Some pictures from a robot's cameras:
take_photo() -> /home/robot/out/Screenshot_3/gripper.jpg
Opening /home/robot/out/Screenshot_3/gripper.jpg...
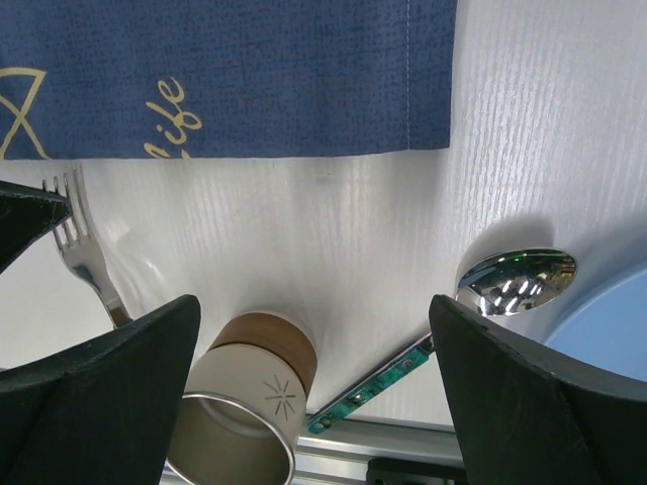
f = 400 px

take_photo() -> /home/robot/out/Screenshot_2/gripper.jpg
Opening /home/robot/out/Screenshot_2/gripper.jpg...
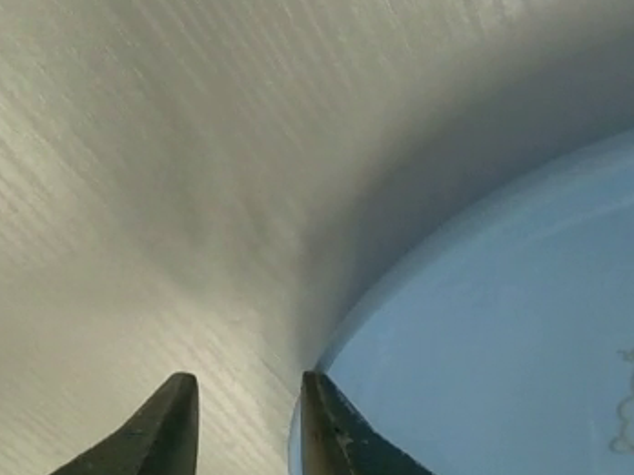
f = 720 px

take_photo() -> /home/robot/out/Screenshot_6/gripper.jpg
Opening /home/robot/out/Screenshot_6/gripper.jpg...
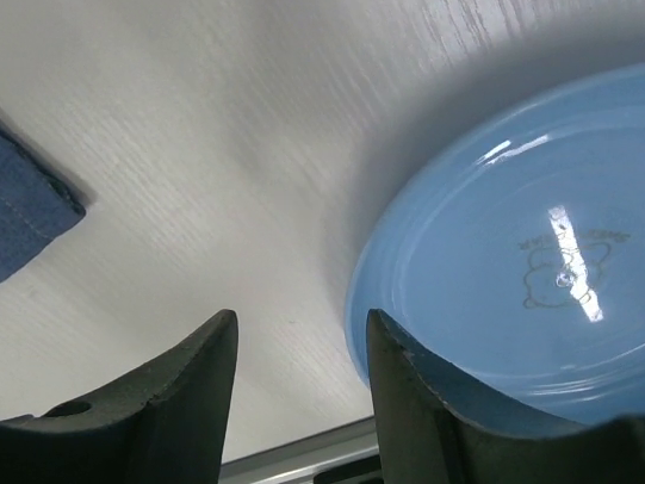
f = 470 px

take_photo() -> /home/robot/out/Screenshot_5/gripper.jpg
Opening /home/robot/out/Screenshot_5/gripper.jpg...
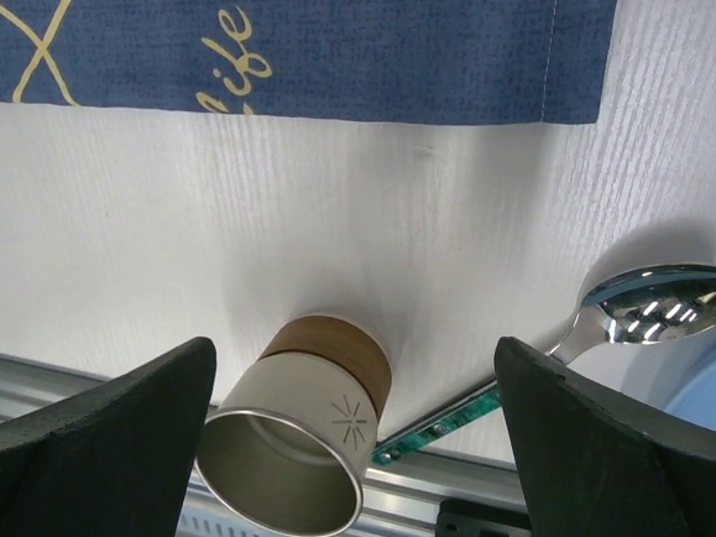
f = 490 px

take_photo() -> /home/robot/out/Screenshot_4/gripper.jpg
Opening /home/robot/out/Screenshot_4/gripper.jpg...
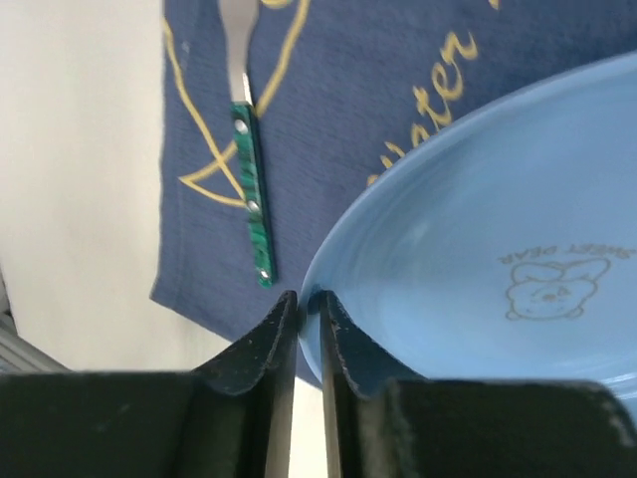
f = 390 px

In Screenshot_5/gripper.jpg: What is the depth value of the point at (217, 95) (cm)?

Maybe 20.9 cm.

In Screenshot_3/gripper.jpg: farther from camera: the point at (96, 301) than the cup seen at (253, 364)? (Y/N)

Y

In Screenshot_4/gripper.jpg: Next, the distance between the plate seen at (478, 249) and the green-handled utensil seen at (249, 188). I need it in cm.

About 13.0 cm apart.

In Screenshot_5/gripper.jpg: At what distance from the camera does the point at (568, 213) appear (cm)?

19.7 cm.

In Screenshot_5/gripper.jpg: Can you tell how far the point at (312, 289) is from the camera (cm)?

25.3 cm or so.

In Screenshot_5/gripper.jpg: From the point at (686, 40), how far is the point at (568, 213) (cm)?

Approximately 7.0 cm.

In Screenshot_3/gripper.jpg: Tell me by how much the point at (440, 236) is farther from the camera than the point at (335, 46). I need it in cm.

Approximately 3.5 cm.

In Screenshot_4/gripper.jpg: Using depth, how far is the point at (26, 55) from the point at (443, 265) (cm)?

I get 32.2 cm.

